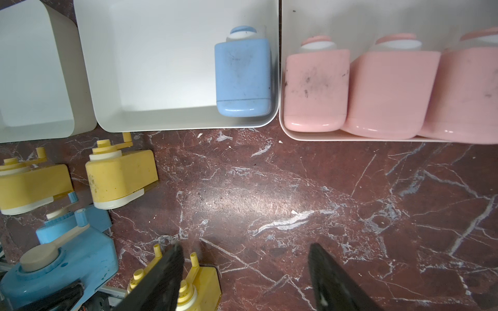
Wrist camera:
Suppose the light blue pencil sharpener at pixel (242, 55) leans over sideways onto the end pink sharpener at pixel (317, 69). Which side of the light blue pencil sharpener at pixel (242, 55) should be propped, left or right, camera's view?
Answer:
right
If someone named the wrong side of the end pink sharpener at pixel (317, 69) for the light blue pencil sharpener at pixel (242, 55) from the camera's view, which side would a correction say: right or left?
Answer:
left
If a spotlight crossed the photo starting at the right edge, would it light the white tray at pixel (149, 41) after or before lighting the centre?
Answer:
after
Pulling the white tray at pixel (149, 41) to centre it in the picture: is the leading edge its left or right side?
Answer:
right
